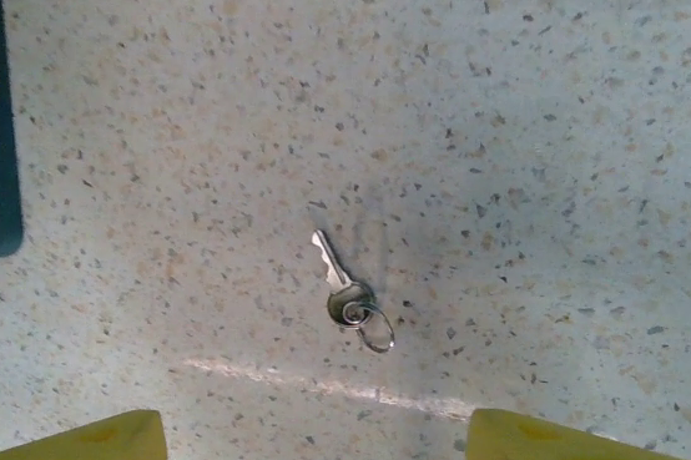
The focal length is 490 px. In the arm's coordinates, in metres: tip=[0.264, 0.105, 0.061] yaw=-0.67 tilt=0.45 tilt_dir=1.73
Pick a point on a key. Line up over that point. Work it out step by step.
Key: at (337, 282)
Spot straight below the gripper: (376, 341)
Gap right in the picture ≈ -0.011 m
Gap up in the picture ≈ 0.017 m
Picture right, in the arm's axes = (cos(yaw), sin(yaw)) = (cos(-0.67), sin(-0.67)) = (0.784, -0.621)
Picture up, in the arm's axes = (-sin(yaw), cos(yaw)) = (0.621, 0.784)
Move = gap right × picture right + gap up × picture up = -0.011 × (0.784, -0.621) + 0.017 × (0.621, 0.784) = (0.002, 0.020) m
Goal = tip + move = (0.264, 0.105) + (0.002, 0.020) = (0.266, 0.125) m
Distance to move = √(0.002² + 0.020²) = 0.02010 m
Lined up already (within 0.02 m)? 0.02010 ≥ 0.02, so no
